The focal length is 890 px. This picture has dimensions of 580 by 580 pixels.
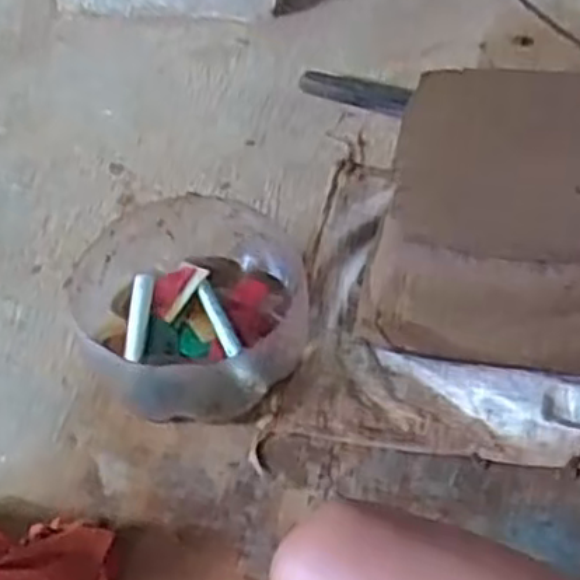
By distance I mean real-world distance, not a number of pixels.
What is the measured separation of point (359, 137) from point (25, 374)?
53.2 cm

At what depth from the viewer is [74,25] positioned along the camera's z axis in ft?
4.658

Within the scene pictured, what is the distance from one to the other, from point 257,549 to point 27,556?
8.30 inches

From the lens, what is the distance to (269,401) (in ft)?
2.977

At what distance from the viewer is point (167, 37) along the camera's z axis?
53.56 inches

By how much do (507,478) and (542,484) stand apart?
3.3 centimetres

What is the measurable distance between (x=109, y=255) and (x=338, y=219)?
273 millimetres

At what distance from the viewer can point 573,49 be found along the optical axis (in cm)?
124.2

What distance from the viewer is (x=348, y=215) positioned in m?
1.072

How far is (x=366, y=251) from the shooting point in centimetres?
104.2

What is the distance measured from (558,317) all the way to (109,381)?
42.7cm

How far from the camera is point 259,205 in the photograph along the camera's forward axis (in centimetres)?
115.3

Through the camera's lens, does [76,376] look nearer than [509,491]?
No

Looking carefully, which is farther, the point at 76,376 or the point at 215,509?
the point at 76,376

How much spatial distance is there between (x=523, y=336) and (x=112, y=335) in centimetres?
43.3

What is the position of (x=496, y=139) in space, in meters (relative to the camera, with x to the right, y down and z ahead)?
(0.204, -0.147, 0.901)

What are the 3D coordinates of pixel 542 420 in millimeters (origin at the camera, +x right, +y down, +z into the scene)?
(249, 130, 874)

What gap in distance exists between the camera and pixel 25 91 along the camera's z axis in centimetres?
132.7

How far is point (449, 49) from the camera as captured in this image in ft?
4.553

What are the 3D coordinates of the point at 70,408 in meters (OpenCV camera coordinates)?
(-0.232, 0.126, 0.922)
